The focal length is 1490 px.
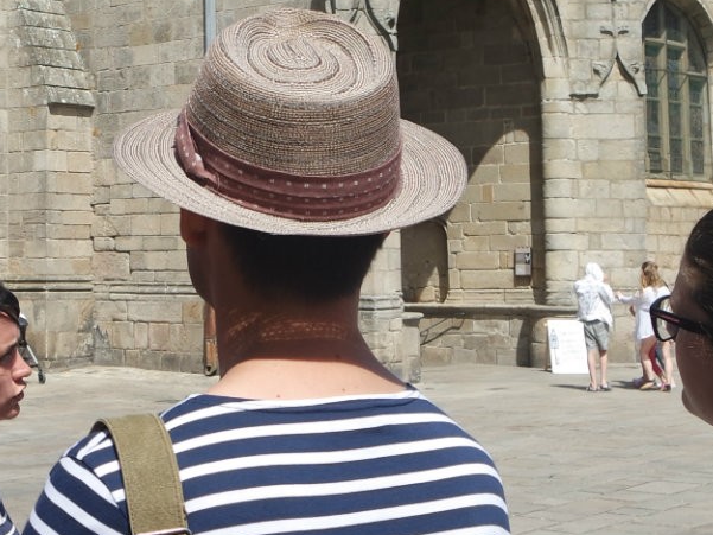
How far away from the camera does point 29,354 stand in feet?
11.8

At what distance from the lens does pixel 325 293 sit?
186 centimetres

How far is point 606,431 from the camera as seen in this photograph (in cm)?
1274

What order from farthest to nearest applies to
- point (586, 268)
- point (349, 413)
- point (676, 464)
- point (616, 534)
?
1. point (586, 268)
2. point (676, 464)
3. point (616, 534)
4. point (349, 413)

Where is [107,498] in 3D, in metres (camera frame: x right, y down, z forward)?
(-0.27, 0.25, 1.60)

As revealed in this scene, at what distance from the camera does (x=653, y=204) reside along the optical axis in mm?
21124

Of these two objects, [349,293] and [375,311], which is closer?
[349,293]

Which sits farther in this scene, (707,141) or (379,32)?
(707,141)

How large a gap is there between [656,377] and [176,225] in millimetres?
5461

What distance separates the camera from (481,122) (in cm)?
2014

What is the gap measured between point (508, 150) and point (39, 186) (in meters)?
6.39

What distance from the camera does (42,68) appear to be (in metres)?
16.7

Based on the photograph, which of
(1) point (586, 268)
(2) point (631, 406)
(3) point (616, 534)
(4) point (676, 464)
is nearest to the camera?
(3) point (616, 534)

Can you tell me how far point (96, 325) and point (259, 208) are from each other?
15703mm

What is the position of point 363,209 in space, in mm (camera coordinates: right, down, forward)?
(6, -72, 1885)

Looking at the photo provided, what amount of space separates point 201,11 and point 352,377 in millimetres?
15010

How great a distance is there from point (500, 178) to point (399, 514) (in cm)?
1842

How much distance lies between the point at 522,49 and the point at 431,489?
59.7 ft

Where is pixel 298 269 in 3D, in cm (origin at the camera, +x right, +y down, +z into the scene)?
(-7, 0, 185)

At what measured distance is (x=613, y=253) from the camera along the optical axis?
64.7 feet

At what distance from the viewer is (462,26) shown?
2029 centimetres

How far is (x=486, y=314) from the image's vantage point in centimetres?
2002
